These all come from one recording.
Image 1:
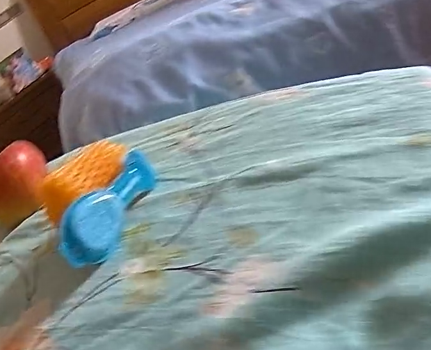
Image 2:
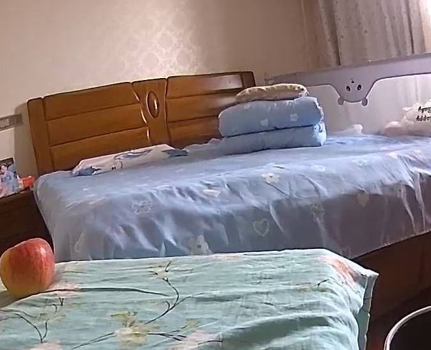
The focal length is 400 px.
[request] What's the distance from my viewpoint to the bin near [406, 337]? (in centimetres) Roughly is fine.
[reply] 33 centimetres.
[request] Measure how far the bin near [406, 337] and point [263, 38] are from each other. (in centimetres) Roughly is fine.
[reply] 330 centimetres.
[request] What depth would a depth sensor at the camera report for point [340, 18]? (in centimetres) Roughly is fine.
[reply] 315 centimetres.
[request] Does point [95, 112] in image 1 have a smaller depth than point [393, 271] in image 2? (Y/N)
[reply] Y.
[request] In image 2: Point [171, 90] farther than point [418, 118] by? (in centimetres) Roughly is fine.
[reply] 100 centimetres.
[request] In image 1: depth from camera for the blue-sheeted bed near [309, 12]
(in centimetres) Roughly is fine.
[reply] 57 centimetres.
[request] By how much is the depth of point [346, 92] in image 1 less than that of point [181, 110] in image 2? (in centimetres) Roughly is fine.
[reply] 262 centimetres.
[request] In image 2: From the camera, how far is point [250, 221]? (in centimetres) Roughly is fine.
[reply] 80 centimetres.
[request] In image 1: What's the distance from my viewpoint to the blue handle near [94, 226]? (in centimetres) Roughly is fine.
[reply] 26 centimetres.
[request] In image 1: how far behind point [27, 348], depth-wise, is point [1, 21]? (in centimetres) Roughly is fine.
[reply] 188 centimetres.
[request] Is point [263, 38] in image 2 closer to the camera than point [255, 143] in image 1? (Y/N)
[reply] N.
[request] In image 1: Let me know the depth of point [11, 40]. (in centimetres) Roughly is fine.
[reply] 216 centimetres.
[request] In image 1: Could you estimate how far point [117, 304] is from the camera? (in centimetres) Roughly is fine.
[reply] 22 centimetres.
